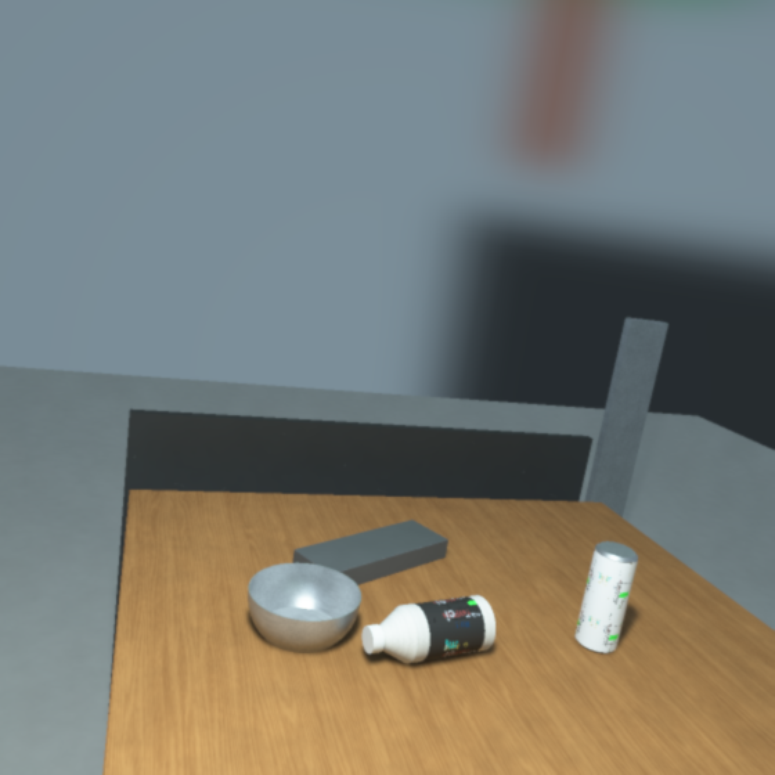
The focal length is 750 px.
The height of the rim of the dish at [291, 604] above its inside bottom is 51 mm.
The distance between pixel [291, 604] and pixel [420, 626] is 188 mm.
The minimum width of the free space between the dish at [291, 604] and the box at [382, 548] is 27 mm.
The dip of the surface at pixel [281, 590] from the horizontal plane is 66°.
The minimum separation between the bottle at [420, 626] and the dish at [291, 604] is 17 mm.
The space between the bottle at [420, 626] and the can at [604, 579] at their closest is 137 mm.
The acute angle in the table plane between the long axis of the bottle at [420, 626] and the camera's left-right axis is 27°.
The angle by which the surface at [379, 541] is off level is 0°.
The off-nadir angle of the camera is 77°.
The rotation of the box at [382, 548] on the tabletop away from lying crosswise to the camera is 43°.
